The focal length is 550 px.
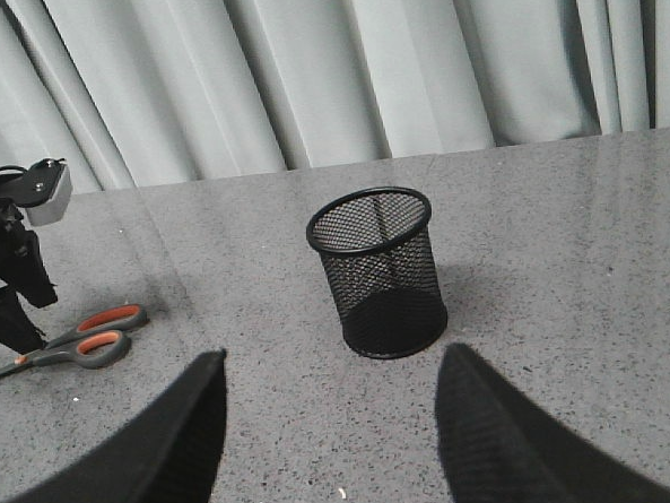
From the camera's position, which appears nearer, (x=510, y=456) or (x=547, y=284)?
(x=510, y=456)

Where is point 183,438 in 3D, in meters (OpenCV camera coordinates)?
(-0.022, 0.027, 0.083)

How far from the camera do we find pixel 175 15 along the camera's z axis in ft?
2.190

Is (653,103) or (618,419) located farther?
(653,103)

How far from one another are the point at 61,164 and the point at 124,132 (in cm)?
36.0

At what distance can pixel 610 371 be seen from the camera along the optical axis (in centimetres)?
33.6

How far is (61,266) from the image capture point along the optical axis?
708 mm

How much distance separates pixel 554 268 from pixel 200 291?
33.0 centimetres

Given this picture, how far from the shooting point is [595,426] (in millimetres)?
308

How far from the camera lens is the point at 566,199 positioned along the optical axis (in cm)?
51.0

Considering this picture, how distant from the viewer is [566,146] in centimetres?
59.5

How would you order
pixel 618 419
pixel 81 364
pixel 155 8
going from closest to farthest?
1. pixel 618 419
2. pixel 81 364
3. pixel 155 8

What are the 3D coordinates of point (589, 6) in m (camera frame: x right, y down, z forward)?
(0.254, -0.245, 0.552)

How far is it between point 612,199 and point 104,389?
463 millimetres

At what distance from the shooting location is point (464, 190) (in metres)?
0.577

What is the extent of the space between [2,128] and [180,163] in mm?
300

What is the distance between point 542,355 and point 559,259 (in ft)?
0.355

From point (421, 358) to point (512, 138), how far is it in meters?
0.388

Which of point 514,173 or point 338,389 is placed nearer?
point 338,389

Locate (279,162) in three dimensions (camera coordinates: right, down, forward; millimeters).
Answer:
(-77, -125, 768)

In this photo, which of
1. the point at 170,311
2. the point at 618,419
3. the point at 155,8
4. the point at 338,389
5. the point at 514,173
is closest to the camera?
the point at 618,419

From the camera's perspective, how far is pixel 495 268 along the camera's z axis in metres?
0.453

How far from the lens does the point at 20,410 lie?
46.8 centimetres
